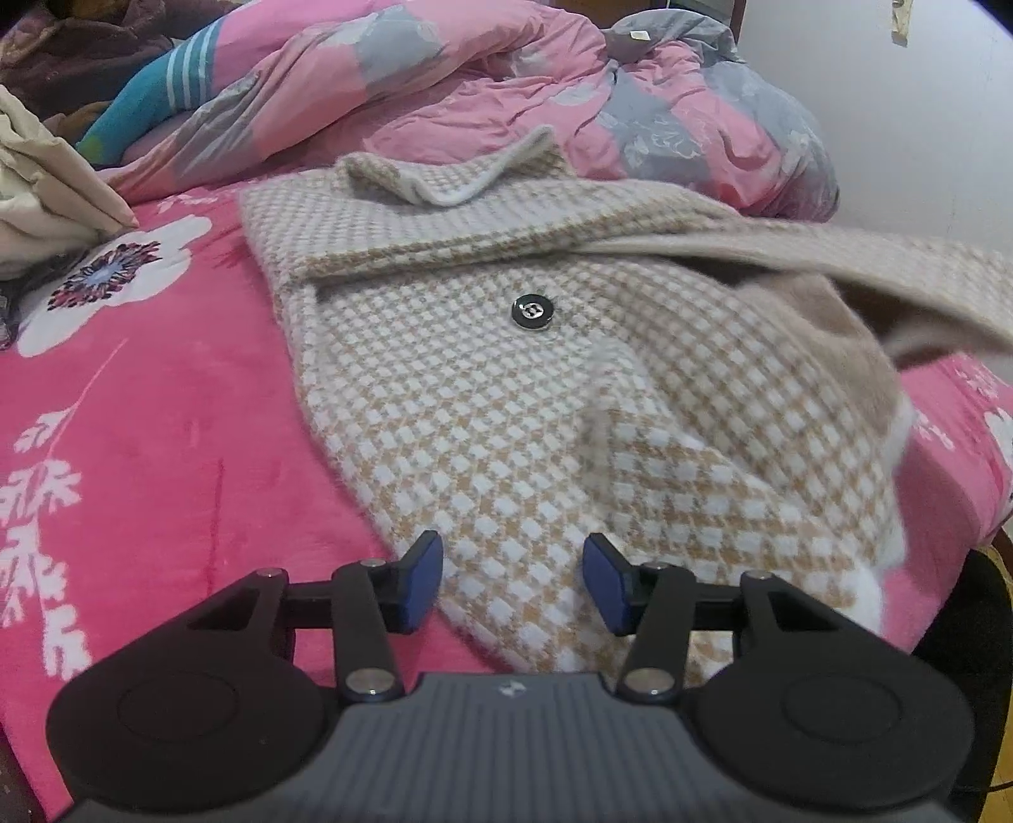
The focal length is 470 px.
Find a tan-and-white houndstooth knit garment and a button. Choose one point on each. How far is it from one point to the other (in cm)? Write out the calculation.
Tan-and-white houndstooth knit garment: pixel (684, 473), depth ≈ 15.7 cm
Button: pixel (532, 313), depth ≈ 28.7 cm
Difference across the image ≈ 10.0 cm
Depth difference = 28.7 − 15.7 = 13.0 cm
Straight-line distance = √(difference across the image² + depth difference²) = √(10.0² + 13.0²) = 16.4 cm
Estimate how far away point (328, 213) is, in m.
0.328
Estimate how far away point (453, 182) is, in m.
0.385
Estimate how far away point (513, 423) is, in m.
0.215
